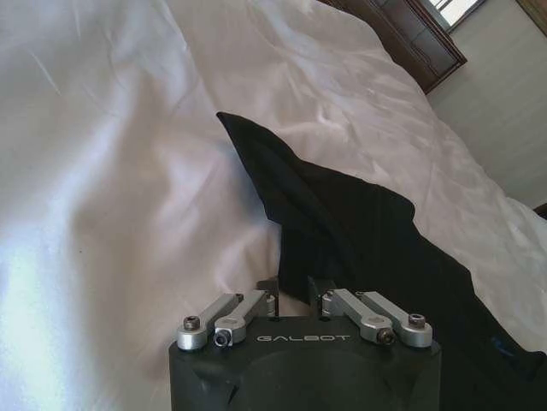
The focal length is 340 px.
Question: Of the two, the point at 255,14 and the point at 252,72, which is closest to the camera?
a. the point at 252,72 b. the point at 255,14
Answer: a. the point at 252,72

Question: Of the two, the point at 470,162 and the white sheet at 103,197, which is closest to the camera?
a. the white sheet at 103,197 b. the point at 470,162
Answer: a. the white sheet at 103,197

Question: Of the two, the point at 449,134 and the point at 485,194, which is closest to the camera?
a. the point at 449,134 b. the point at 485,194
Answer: b. the point at 485,194

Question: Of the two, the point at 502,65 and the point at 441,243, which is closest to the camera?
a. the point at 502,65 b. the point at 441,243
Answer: b. the point at 441,243

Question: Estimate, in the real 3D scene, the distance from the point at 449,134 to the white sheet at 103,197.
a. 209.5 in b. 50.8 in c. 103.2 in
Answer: b. 50.8 in

